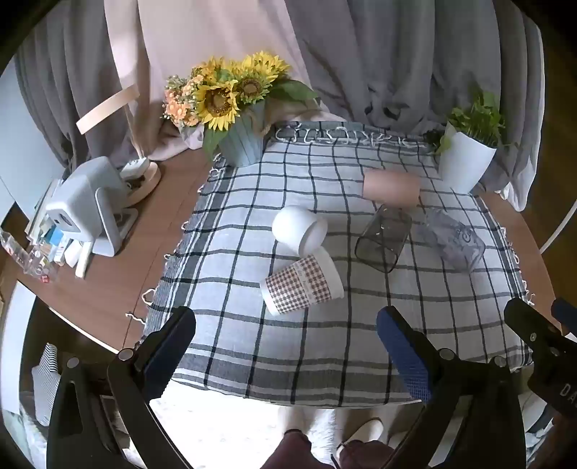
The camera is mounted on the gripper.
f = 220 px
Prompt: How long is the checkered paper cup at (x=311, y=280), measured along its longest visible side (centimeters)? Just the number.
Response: 9.3

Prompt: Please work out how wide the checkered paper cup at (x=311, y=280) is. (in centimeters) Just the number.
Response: 5.6

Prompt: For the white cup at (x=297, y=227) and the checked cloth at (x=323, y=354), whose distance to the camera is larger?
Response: white cup

